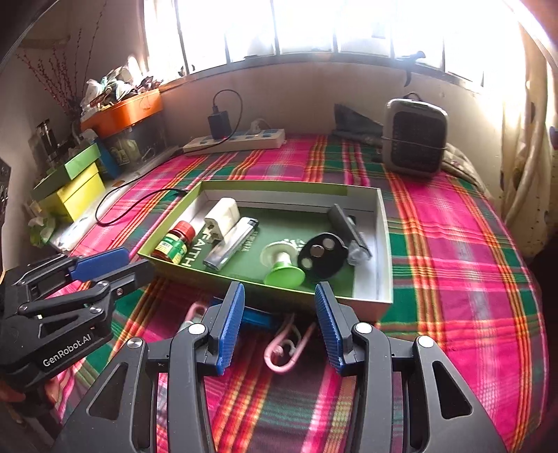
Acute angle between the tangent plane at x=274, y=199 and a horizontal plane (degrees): 74
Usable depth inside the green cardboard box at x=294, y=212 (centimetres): 3.3
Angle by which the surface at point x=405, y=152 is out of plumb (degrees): 4
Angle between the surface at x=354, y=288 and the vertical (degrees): 89
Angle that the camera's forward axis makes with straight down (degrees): 49
